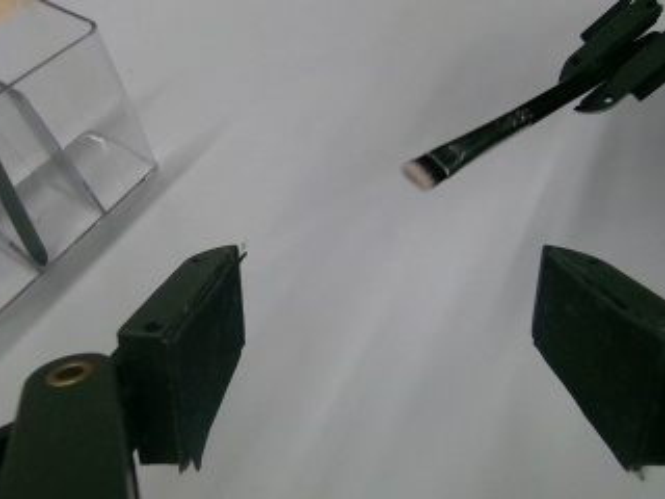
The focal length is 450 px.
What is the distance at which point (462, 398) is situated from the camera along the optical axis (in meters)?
0.194

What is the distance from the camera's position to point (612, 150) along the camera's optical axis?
0.271 metres

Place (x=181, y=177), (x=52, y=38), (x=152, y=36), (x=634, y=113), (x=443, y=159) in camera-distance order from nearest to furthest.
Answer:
(x=443, y=159) < (x=52, y=38) < (x=181, y=177) < (x=634, y=113) < (x=152, y=36)

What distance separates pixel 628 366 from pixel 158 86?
0.306 meters

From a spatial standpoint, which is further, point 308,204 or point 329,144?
point 329,144

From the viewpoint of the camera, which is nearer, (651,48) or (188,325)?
(188,325)

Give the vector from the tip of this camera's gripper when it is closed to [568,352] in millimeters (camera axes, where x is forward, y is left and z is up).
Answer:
(-26, -35, -13)

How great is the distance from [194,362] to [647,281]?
237mm

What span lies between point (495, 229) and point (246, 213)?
13.5 centimetres

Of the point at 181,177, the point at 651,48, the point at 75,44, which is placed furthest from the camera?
the point at 181,177

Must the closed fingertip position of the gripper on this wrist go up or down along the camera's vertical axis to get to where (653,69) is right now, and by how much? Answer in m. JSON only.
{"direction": "up", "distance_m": 0.071}

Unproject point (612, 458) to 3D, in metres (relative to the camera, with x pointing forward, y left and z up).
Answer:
(0.183, -0.116, -0.086)

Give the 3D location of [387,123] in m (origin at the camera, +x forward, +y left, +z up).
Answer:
(0.283, -0.035, 0.079)

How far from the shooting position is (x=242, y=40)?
326 mm

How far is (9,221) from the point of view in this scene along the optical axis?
0.193 metres

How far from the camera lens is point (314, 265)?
229mm

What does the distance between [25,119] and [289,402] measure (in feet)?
0.512

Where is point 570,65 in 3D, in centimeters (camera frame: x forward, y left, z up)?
(16.5, -8.8, 6.8)

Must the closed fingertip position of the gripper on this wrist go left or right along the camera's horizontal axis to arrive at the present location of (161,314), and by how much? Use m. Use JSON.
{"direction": "left", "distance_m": 0.039}

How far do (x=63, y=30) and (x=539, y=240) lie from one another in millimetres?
250

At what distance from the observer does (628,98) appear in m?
0.295

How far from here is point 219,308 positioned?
86 millimetres

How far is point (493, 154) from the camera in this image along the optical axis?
0.269 metres

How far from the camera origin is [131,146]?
0.773 feet

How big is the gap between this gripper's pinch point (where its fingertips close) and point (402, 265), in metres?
0.118

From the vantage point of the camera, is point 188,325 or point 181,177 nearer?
point 188,325
